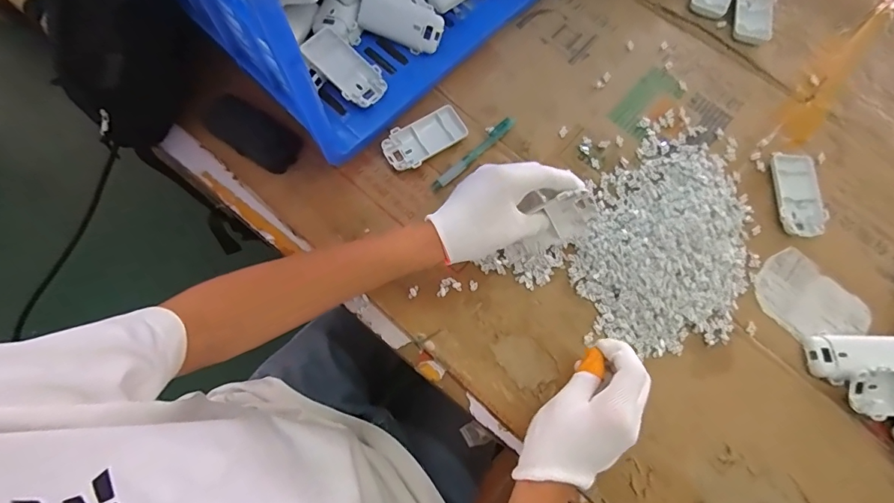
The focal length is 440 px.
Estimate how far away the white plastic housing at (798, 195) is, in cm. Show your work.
Opposite edges: (791, 154), (807, 237)
Physical size parallel to the image plane ≈ 9.5 cm
Apparent size = sqrt((807 - 791)^2 + (237 - 154)^2) = 85 px
Depth = focal length * physical size / apparent size = 440 * 9.5 / 85 = 49.2 cm
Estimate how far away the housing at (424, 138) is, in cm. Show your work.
Opposite edges: (386, 159), (458, 115)
Physical size parallel to the image plane ≈ 9.9 cm
Apparent size = sqrt((458 - 386)^2 + (159 - 115)^2) = 84 px
Depth = focal length * physical size / apparent size = 440 * 9.9 / 84 = 51.9 cm
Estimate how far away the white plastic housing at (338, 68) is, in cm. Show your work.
Opposite edges: (313, 35), (379, 100)
Physical size parallel to the image plane ≈ 10.4 cm
Apparent size = sqrt((379 - 313)^2 + (100 - 35)^2) = 93 px
Depth = focal length * physical size / apparent size = 440 * 10.4 / 93 = 49.2 cm
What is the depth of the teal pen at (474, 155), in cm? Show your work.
Opposite edges: (434, 190), (512, 119)
Physical size parallel to the image plane ≈ 12.4 cm
Apparent size = sqrt((512 - 434)^2 + (190 - 119)^2) = 105 px
Depth = focal length * physical size / apparent size = 440 * 12.4 / 105 = 52.0 cm
